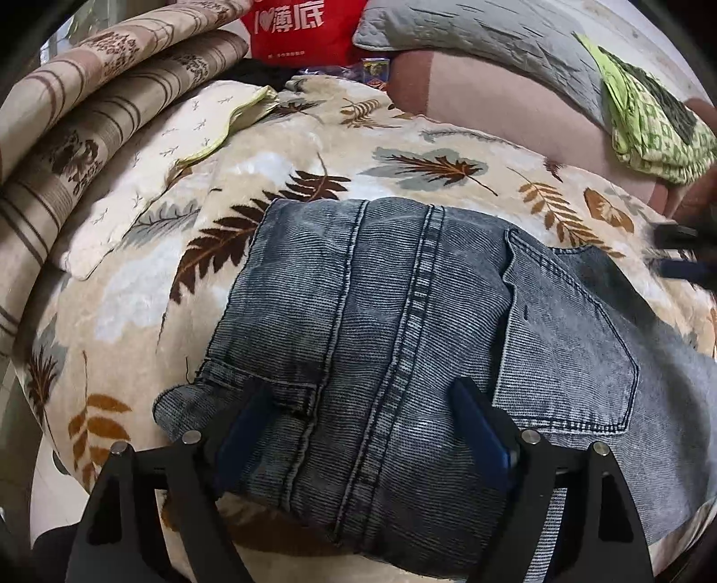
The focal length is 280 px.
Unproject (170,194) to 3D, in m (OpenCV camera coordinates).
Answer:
(-0.209, -0.127, 0.236)

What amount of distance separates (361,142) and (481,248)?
26.8cm

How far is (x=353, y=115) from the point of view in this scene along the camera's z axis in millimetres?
363

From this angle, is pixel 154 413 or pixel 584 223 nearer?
pixel 154 413

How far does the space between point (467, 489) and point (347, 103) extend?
1.859 feet

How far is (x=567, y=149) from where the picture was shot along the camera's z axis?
0.39 meters

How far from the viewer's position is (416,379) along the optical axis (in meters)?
0.10

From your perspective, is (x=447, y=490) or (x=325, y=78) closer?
(x=447, y=490)

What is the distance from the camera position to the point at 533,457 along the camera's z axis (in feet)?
0.19

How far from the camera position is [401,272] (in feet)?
0.41

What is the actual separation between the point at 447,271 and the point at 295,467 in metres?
0.10

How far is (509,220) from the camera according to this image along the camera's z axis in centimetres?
22.1

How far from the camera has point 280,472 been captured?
3.18 inches

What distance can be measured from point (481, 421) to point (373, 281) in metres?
0.07

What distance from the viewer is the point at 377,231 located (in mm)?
137

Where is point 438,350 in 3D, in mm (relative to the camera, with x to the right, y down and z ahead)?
(32, 16, 105)

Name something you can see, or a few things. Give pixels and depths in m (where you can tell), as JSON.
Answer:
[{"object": "grey pillow", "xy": [471, 35]}, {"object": "red bag", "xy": [295, 27]}, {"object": "cream pillowcase", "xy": [175, 157], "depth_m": 0.259}, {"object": "folded striped quilt", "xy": [90, 120]}, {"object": "back pocket", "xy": [569, 358], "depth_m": 0.108}, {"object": "green patterned cloth", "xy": [649, 130]}]

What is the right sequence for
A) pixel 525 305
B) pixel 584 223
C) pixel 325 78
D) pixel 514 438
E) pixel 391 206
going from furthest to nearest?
pixel 325 78
pixel 584 223
pixel 391 206
pixel 525 305
pixel 514 438
